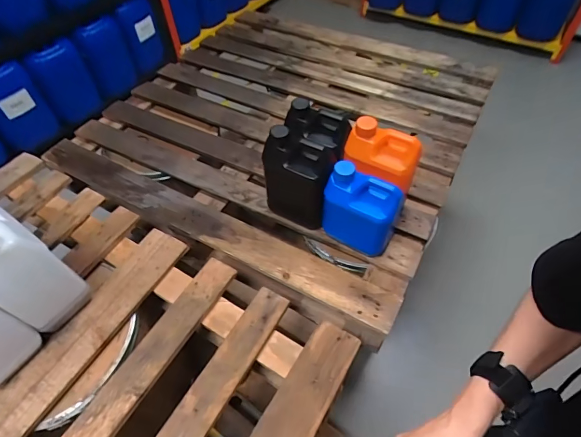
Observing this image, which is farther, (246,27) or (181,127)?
(246,27)

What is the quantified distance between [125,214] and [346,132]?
607mm

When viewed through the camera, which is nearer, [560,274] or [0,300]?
[560,274]

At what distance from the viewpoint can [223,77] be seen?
135.5 cm

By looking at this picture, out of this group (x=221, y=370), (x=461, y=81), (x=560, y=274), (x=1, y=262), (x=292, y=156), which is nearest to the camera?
(x=560, y=274)

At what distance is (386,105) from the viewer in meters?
1.198

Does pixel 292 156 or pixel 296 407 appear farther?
pixel 292 156

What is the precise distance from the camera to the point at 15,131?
5.931 ft

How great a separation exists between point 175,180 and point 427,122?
805 millimetres

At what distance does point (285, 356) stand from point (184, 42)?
2.454 metres

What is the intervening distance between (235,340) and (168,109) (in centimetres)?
86.7

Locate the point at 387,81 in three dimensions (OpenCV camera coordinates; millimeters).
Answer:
(346, -487, 1294)

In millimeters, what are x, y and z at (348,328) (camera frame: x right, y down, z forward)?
(129, 243, 804)

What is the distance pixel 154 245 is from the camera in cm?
90.0

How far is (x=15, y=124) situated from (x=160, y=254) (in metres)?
1.511

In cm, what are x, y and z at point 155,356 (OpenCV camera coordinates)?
(-27.2, 27.8, 73.3)

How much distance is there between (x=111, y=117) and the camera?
1198 mm

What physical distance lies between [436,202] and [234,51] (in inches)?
40.10

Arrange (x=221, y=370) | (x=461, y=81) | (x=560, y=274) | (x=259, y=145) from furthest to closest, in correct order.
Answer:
(x=461, y=81) > (x=259, y=145) > (x=221, y=370) > (x=560, y=274)

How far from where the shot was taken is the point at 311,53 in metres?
1.443

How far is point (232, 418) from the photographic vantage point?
1.122 metres

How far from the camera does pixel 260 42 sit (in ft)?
5.017

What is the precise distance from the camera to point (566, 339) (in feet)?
1.297
